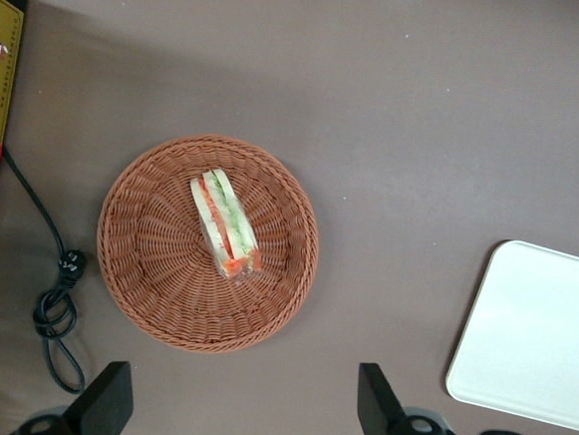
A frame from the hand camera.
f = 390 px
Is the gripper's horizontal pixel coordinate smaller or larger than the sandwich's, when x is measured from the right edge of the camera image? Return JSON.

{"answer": "smaller"}

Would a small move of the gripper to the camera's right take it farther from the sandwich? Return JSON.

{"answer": "yes"}

